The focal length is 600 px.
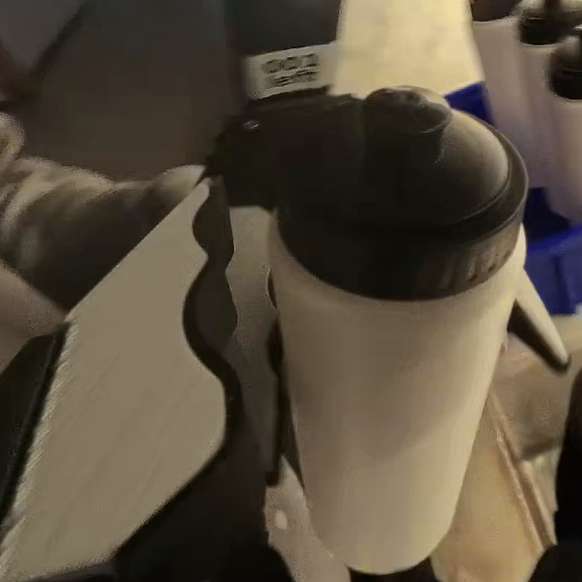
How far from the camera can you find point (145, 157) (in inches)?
129.36

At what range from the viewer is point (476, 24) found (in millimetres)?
496

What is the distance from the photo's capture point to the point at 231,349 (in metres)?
0.20

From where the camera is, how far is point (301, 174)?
0.15 meters

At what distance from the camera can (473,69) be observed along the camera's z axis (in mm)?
825

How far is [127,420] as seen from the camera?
0.08 m

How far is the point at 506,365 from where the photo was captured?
0.49 meters
